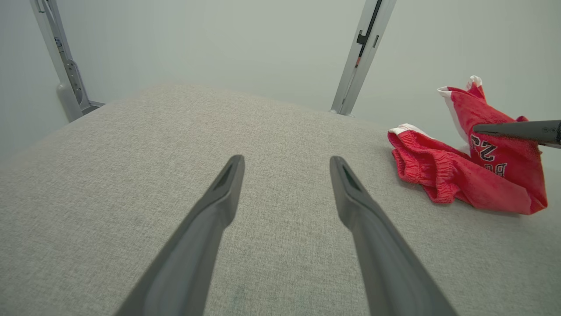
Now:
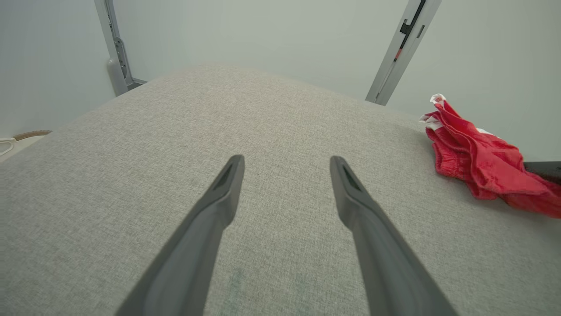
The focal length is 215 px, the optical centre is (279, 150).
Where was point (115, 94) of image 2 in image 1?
[69, 120]
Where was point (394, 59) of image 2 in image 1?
[355, 66]
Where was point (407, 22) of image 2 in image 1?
[363, 32]
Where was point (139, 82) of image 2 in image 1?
[97, 105]
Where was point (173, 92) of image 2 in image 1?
[122, 119]
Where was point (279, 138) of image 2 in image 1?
hidden
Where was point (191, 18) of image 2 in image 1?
[148, 36]
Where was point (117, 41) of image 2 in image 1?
[70, 63]
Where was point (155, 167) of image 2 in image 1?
[95, 208]
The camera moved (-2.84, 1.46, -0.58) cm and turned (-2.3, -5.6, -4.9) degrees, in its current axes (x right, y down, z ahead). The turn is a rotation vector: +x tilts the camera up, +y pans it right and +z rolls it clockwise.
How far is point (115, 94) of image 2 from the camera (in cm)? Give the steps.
In image 1: (69, 120)
Lens distortion: too large to triangulate
Depth ≈ 69.6 cm
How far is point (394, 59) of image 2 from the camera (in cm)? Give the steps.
In image 1: (355, 66)
Lens distortion: small
Corrected for the turn = (355, 66) rotated by (2.3, 5.6, 4.9) degrees = (389, 60)
Disparity in x = 389 - 394 = -5 px, too small to triangulate
Depth ≈ 66.6 cm
